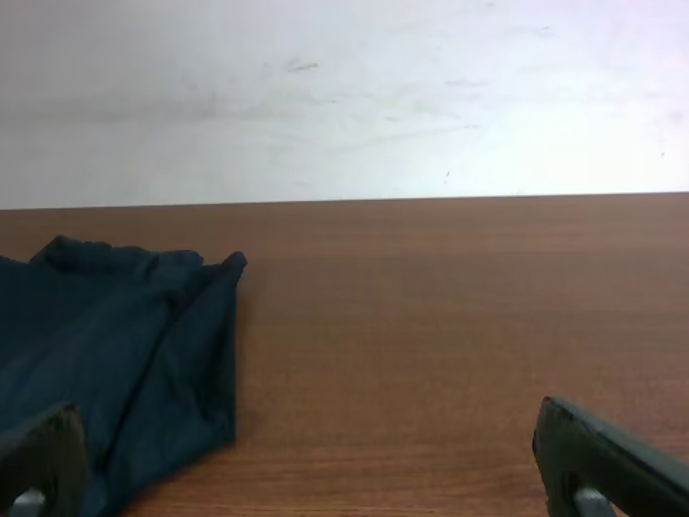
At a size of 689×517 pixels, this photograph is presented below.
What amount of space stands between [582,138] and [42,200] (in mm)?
714

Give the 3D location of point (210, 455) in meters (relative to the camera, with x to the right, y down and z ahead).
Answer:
(-0.083, 0.122, 0.282)

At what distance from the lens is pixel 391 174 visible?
612 mm

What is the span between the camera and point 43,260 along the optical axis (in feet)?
1.43

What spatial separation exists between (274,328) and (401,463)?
0.515ft

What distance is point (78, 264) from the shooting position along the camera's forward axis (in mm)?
439

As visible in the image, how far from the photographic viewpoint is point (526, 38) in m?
0.54

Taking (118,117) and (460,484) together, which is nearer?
(460,484)

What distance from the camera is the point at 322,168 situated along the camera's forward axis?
60.5 centimetres

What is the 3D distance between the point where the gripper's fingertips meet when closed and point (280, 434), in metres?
0.22

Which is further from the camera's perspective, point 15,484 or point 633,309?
point 633,309

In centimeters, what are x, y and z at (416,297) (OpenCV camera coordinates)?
(6.5, 3.6, 43.2)

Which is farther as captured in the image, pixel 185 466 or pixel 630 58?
pixel 630 58

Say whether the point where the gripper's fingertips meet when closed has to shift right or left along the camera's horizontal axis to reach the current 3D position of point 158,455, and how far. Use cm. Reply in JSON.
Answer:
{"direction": "left", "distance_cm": 9.7}

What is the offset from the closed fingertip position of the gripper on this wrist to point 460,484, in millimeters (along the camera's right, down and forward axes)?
(73, 95, 175)

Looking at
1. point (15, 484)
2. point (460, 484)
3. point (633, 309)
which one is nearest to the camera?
point (15, 484)

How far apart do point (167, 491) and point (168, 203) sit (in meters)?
0.44

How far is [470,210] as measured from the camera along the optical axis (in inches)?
23.29

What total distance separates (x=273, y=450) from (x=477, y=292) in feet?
0.79

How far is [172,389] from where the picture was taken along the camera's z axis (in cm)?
28.4

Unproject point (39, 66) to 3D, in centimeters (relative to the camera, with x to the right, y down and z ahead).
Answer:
(-36.4, -22.9, 52.7)

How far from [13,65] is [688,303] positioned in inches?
29.57

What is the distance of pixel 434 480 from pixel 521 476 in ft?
0.17

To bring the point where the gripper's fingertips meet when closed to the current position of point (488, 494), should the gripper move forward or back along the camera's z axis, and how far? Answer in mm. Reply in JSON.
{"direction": "forward", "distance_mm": 170}

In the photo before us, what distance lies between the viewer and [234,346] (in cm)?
35.2

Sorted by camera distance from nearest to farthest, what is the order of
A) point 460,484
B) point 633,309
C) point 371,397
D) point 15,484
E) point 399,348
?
point 15,484 < point 460,484 < point 371,397 < point 399,348 < point 633,309

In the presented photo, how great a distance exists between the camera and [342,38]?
530 mm
